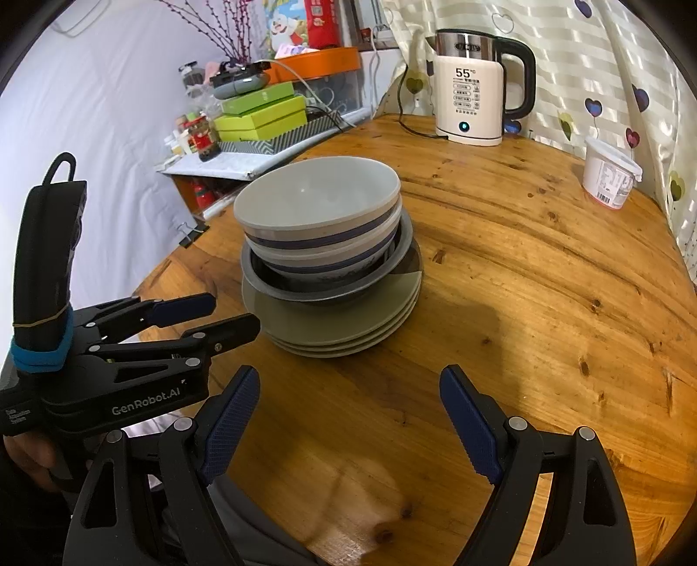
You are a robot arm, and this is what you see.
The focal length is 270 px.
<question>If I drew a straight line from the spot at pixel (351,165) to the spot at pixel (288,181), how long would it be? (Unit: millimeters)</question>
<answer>approx. 51 mm</answer>
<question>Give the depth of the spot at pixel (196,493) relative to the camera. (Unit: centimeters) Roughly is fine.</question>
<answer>approx. 4 cm</answer>
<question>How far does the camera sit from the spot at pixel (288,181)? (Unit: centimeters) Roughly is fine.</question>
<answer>approx. 19 cm</answer>
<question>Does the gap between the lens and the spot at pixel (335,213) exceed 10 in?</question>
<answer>no</answer>
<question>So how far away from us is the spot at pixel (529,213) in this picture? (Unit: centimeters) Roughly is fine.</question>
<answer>approx. 27 cm</answer>
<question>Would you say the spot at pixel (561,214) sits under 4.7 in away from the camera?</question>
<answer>no</answer>
